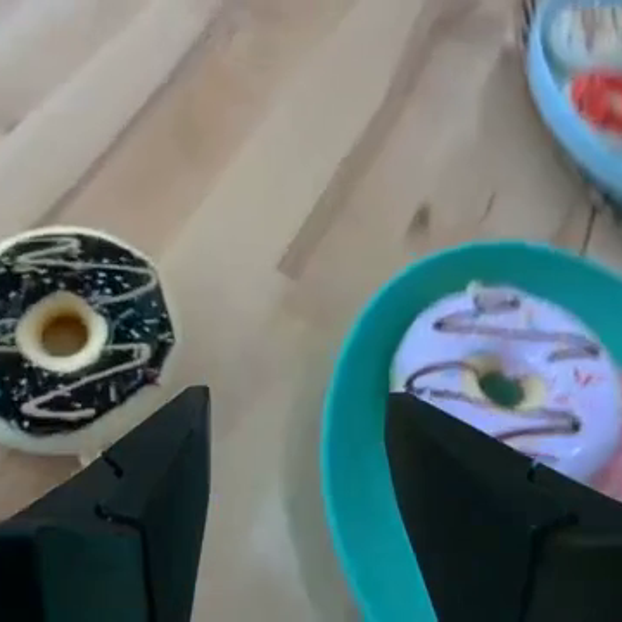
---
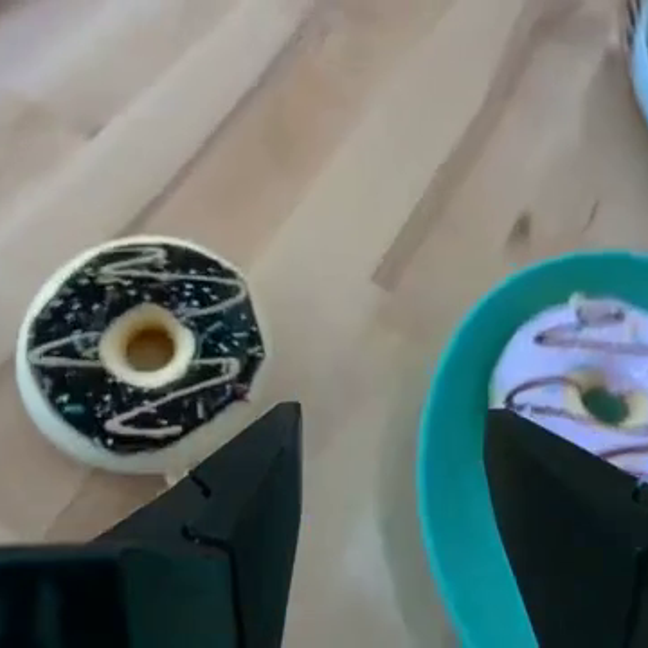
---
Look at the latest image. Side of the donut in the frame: right.
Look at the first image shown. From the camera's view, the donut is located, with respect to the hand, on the right.
